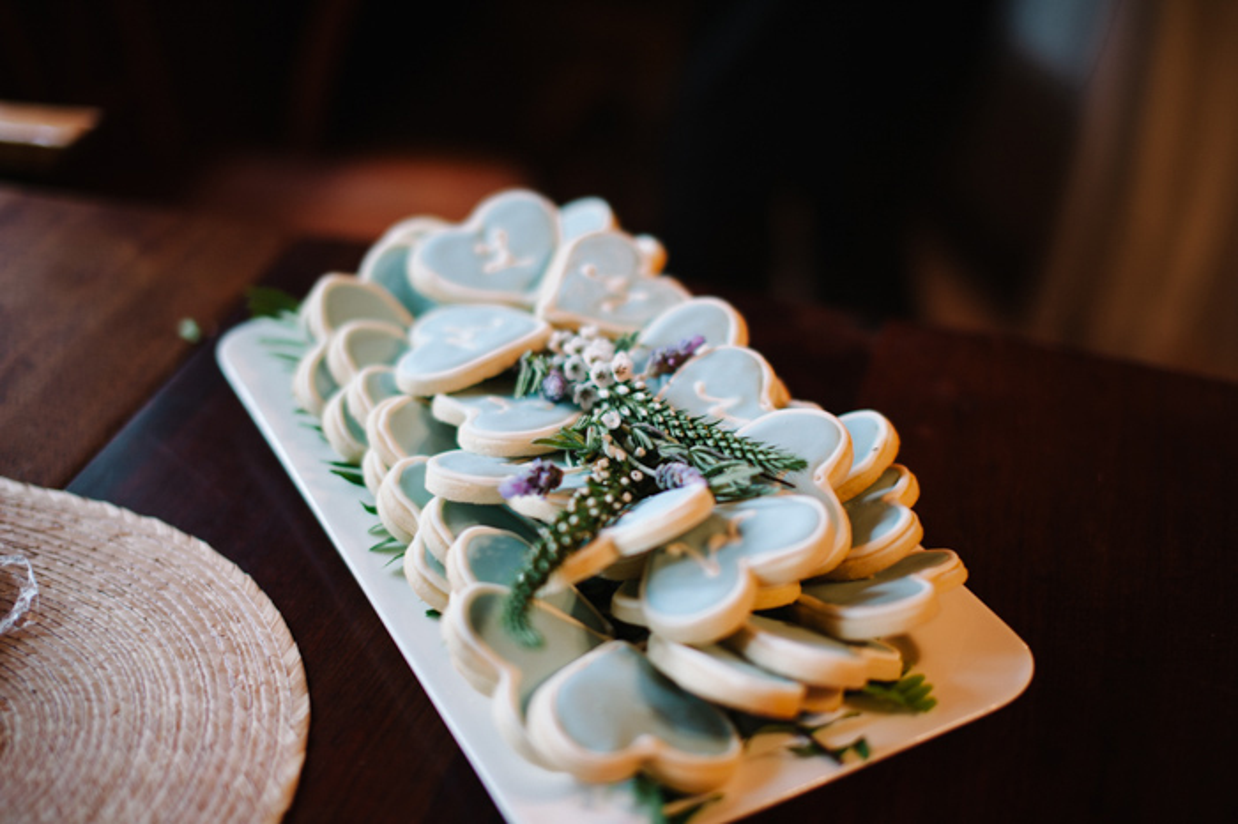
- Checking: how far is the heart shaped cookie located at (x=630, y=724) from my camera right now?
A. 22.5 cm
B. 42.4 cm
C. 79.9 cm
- B
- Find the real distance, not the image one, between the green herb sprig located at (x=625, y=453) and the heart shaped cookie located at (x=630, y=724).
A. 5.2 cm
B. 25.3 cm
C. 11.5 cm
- C
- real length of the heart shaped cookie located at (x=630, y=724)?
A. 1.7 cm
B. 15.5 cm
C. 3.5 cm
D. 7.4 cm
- D
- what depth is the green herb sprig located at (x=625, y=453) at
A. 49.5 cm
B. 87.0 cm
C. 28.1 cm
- A
